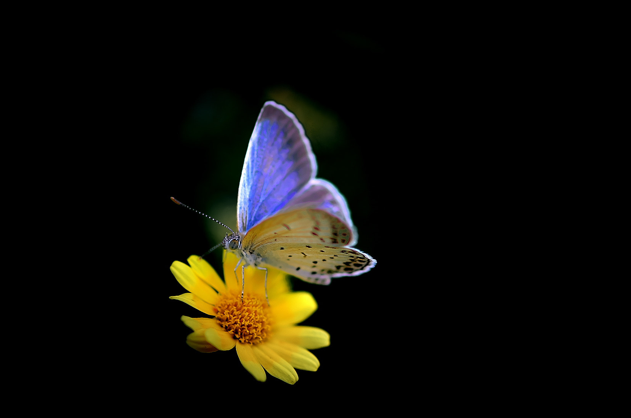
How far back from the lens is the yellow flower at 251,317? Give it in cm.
4.6 centimetres
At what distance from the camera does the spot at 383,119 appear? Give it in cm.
6.3 centimetres
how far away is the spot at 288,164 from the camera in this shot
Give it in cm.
4.4 centimetres
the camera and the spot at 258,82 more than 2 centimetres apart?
Yes
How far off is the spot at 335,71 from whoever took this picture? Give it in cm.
6.2 centimetres
